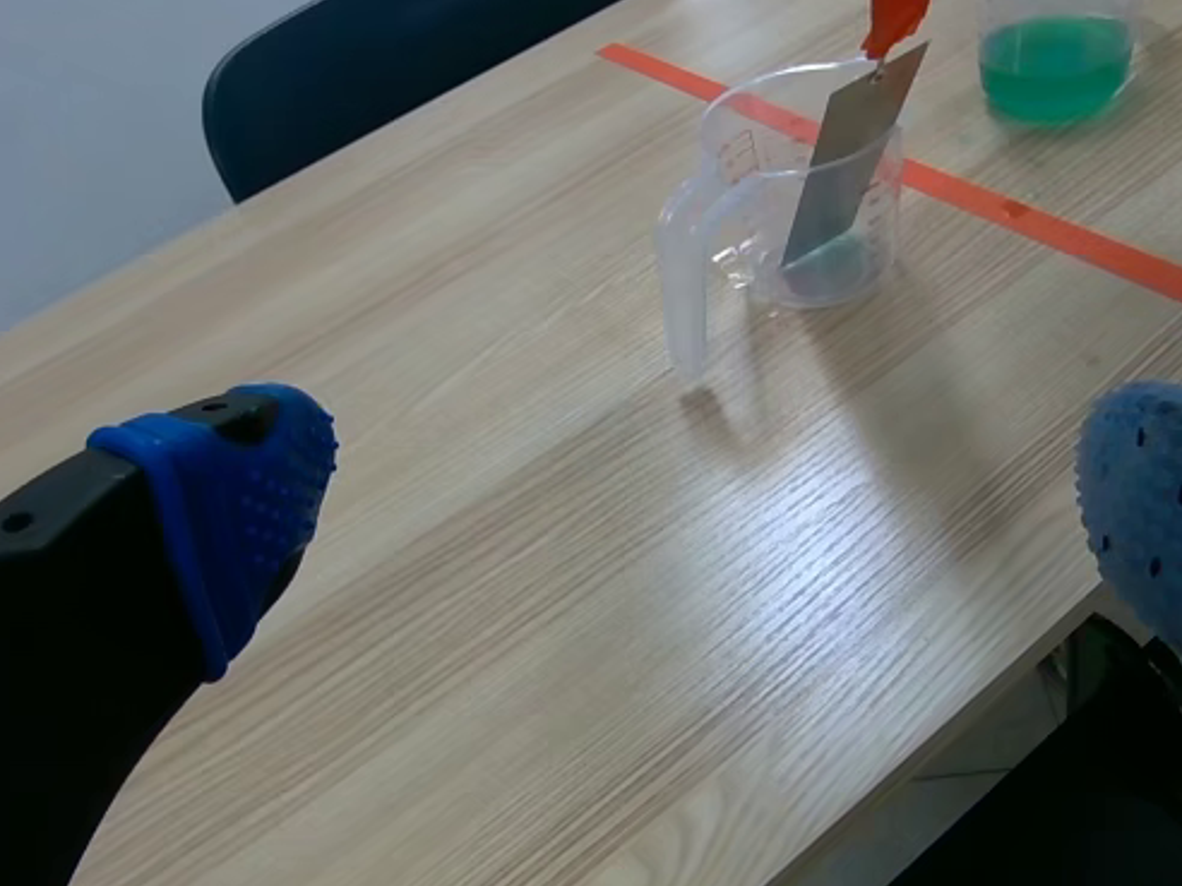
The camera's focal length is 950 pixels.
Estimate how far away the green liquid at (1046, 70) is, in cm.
47.5
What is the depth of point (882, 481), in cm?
36.7
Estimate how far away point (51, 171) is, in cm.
95.4
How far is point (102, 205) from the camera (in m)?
0.990
